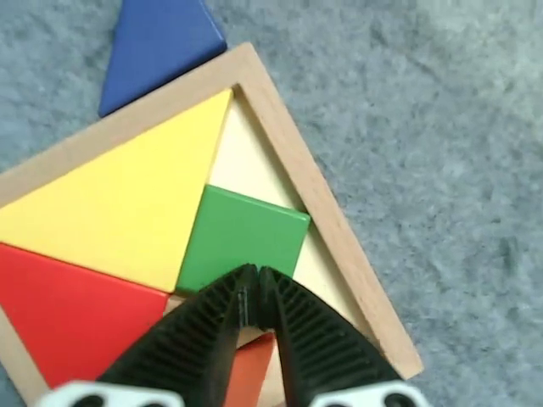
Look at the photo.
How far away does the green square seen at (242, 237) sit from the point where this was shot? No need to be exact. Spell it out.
One hundred twenty-three millimetres
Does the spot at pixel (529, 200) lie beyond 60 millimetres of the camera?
Yes
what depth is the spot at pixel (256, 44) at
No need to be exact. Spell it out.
One hundred thirty-one millimetres
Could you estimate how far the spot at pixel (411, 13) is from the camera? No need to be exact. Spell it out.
One hundred thirty-two millimetres
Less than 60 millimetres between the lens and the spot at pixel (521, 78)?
No
